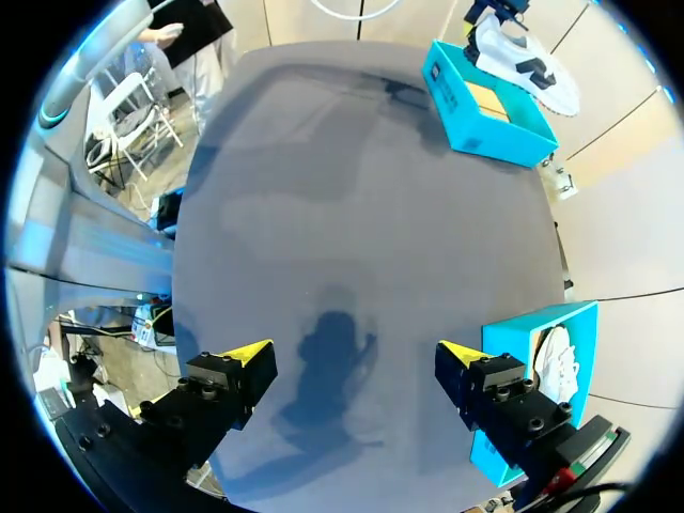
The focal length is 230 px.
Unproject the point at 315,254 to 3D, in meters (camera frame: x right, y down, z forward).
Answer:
(-0.073, -0.014, 0.396)

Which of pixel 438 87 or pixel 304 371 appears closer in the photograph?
pixel 304 371

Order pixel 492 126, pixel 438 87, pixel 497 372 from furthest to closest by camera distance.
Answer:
pixel 438 87 > pixel 492 126 > pixel 497 372

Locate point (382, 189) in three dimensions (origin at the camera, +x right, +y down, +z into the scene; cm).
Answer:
(5.0, -14.5, 42.7)

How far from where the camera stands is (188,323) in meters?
0.352

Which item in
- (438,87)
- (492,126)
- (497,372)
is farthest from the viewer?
(438,87)

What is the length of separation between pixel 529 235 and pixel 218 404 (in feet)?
2.074

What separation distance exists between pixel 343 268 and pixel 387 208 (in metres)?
0.142

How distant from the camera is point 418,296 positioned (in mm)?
398

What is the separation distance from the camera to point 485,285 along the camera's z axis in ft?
1.353

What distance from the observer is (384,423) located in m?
0.353

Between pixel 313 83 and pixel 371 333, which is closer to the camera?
pixel 371 333

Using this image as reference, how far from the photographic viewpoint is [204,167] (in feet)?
1.335

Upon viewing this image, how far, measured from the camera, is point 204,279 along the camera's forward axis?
37.0 cm

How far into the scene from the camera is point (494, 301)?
40.9cm

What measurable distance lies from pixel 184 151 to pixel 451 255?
186.7 cm

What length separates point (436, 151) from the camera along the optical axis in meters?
0.456

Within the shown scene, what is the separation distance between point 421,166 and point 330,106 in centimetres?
27.2

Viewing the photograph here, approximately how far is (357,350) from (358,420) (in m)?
0.148

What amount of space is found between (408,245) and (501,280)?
0.231 meters

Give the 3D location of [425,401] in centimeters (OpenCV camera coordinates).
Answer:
(13.5, 27.1, 36.6)

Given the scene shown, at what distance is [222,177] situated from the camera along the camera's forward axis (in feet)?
1.332

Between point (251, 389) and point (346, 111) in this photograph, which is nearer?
point (251, 389)
